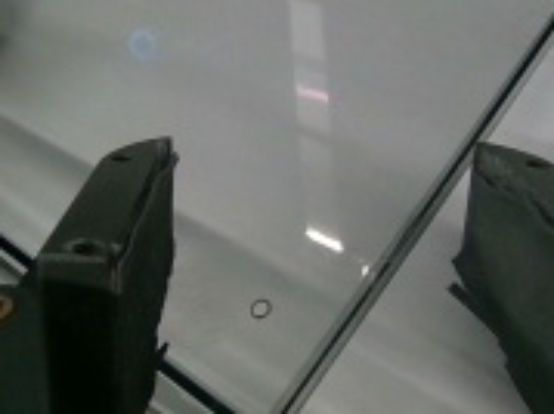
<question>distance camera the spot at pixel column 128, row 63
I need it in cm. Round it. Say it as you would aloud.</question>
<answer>nineteen centimetres</answer>
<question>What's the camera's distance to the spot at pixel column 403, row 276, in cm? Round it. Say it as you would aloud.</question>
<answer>thirteen centimetres</answer>
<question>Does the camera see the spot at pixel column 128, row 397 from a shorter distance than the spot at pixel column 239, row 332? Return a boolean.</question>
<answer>true</answer>
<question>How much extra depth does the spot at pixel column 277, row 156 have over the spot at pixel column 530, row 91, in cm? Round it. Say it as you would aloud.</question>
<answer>two centimetres</answer>
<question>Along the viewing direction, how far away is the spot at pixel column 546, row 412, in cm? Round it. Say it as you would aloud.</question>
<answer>eight centimetres</answer>
